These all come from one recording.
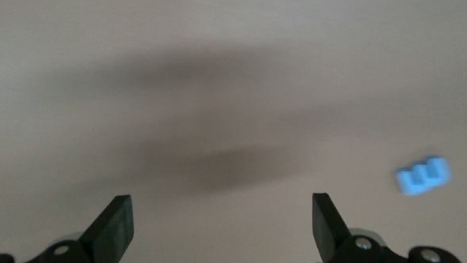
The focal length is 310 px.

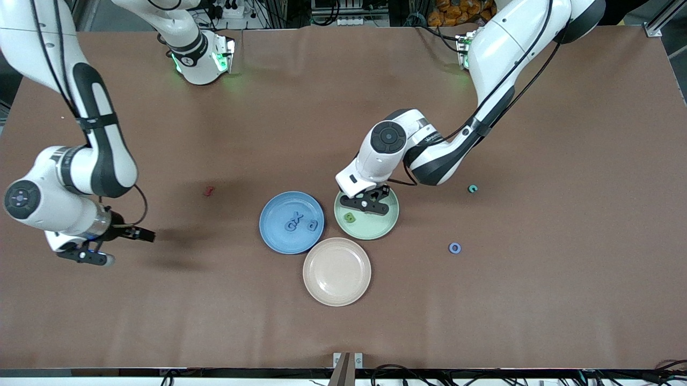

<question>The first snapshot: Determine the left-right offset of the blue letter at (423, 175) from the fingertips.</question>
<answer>6.5 in right</answer>
